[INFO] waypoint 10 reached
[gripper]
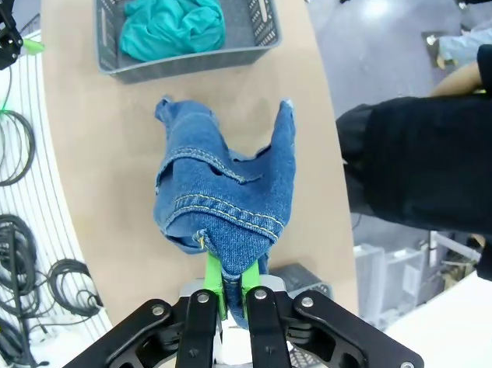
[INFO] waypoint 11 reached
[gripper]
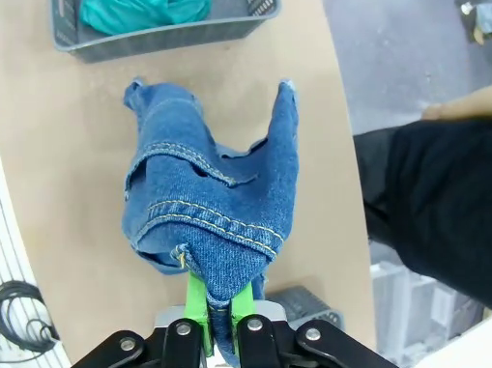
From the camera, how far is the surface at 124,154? Around 52.7 cm.
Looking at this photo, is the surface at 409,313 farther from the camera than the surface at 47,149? Yes
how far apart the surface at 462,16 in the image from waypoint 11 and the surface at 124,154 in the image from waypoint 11 Roughly 208.6 cm.
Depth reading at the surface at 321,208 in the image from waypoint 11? About 60.6 cm.
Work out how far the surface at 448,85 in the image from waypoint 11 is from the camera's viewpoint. Somewhere near 165.6 cm.
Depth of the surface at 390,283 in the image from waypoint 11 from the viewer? Somewhere near 161.1 cm.
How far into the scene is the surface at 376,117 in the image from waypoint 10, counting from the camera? 67.5 cm, roughly.
